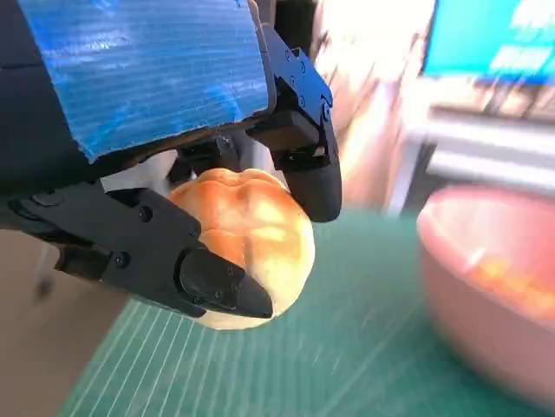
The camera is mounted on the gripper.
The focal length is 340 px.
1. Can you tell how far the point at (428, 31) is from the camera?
Somewhere near 0.789 m.
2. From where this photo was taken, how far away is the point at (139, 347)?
0.240 m, roughly.
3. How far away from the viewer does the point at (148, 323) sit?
About 0.261 m.
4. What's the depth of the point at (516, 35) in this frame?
Depth: 0.778 m.
